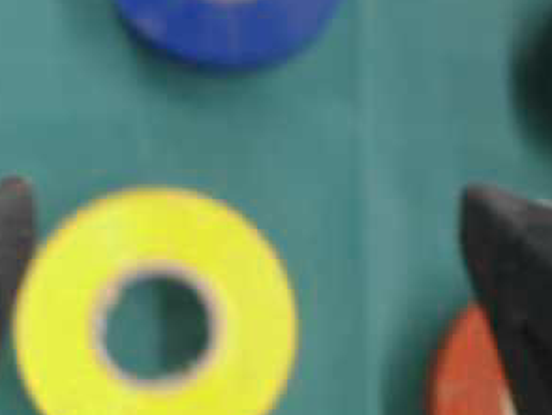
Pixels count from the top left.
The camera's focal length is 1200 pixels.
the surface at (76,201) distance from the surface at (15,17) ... 6 centimeters
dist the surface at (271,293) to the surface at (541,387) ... 19 centimeters
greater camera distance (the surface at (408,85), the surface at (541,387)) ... the surface at (408,85)
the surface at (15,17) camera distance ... 35 centimeters
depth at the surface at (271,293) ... 33 centimeters
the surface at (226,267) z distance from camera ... 33 centimeters
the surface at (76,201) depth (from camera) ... 35 centimeters
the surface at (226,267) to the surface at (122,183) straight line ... 4 centimeters
